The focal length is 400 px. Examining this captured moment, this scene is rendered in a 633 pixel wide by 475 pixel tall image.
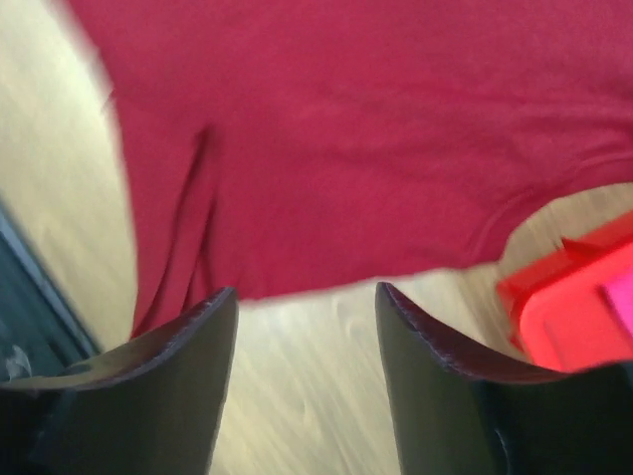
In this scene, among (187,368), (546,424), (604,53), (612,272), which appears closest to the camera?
(546,424)

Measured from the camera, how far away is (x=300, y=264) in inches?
12.14

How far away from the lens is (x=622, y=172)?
0.30 metres

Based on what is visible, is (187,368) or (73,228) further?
(73,228)

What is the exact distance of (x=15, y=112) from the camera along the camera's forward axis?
0.29 metres

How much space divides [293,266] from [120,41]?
0.667 ft

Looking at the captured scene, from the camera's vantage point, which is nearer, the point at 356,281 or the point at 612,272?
the point at 612,272

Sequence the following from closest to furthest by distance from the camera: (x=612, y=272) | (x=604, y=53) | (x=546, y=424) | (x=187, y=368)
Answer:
(x=546, y=424) → (x=187, y=368) → (x=612, y=272) → (x=604, y=53)

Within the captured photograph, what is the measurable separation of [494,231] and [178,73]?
262 mm

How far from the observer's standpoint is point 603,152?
29.6cm

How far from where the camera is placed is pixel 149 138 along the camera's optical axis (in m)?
0.29

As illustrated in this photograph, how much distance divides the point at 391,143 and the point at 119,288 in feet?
0.78

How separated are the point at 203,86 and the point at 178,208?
0.293 ft

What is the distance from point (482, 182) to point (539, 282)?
8.9 cm

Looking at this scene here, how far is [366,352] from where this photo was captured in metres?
0.32

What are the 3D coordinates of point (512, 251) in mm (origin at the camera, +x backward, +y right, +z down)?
(-309, 154, 11)

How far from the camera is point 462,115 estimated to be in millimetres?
289

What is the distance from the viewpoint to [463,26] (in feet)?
0.91

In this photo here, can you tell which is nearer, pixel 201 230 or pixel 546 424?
pixel 546 424

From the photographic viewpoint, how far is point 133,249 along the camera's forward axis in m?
0.31

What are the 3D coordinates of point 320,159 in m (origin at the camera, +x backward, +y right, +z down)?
(-0.293, 0.003, -0.058)

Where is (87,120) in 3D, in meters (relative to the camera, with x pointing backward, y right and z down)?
(-0.290, -0.167, -0.086)

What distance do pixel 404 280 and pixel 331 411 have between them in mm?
127
